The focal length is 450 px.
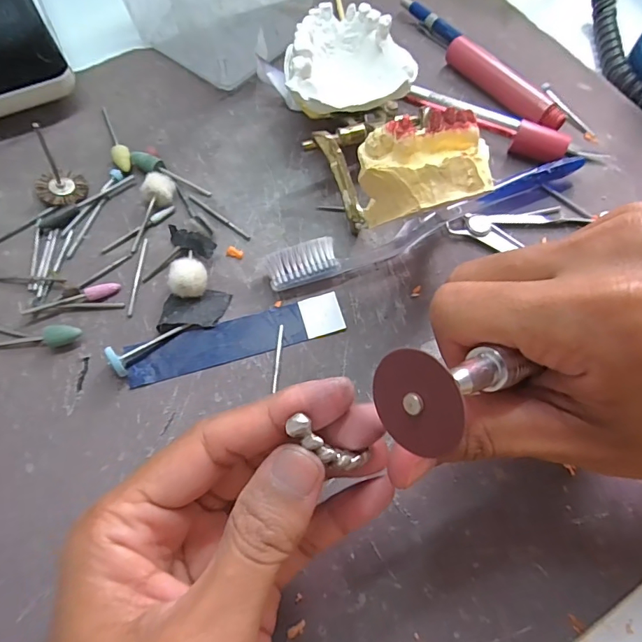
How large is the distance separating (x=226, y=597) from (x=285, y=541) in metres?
0.019

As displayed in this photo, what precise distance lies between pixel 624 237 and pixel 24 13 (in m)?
0.289

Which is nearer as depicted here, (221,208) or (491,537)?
(491,537)

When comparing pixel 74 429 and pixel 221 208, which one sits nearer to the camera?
pixel 74 429

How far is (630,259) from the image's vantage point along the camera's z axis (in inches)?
4.48

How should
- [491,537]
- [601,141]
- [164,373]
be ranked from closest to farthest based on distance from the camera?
[491,537]
[164,373]
[601,141]

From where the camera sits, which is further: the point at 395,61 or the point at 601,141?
the point at 601,141

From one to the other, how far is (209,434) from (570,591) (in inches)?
6.22

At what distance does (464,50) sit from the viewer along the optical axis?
0.291 meters

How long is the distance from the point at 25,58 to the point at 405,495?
0.288 meters

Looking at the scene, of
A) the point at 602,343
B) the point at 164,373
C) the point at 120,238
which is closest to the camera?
the point at 602,343

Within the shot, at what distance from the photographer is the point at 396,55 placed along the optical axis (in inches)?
9.86

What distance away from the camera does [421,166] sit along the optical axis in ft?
0.564

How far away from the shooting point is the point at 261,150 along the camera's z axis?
0.270 meters

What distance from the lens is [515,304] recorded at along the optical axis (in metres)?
0.120

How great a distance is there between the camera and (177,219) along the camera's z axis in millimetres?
248

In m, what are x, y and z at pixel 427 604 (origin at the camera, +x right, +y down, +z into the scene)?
(0.042, 0.111, 0.174)

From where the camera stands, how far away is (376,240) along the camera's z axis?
245 millimetres

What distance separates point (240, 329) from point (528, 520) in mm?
154

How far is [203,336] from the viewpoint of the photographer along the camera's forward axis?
21.9cm

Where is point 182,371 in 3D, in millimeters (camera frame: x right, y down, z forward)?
(-65, 24, 212)

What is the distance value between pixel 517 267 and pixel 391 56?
0.175 m

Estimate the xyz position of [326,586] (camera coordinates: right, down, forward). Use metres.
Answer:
(0.002, 0.104, 0.176)
